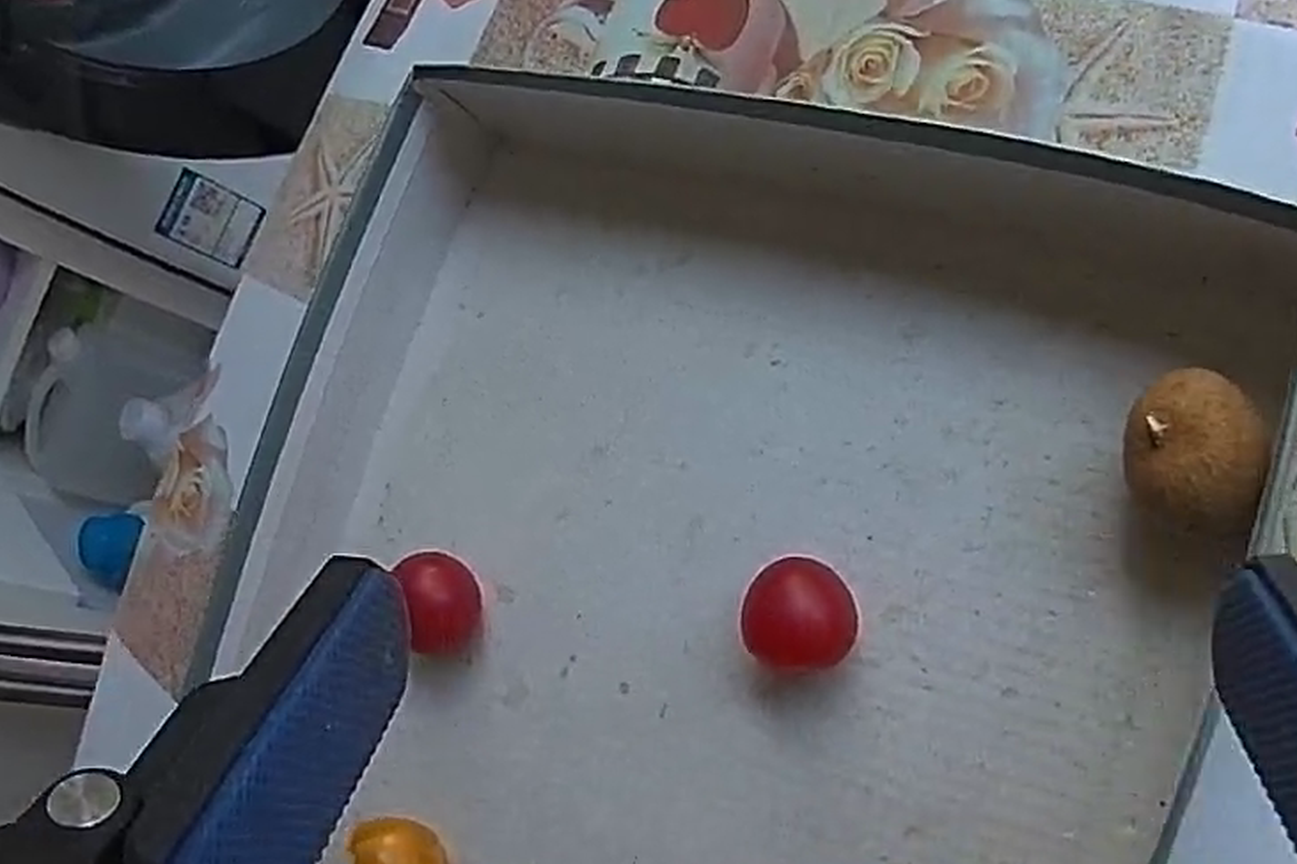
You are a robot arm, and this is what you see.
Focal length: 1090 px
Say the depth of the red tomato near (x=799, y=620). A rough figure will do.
19 centimeters.
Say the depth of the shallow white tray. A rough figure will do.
24 centimeters.
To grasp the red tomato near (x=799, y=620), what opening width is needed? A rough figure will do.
2 centimeters.
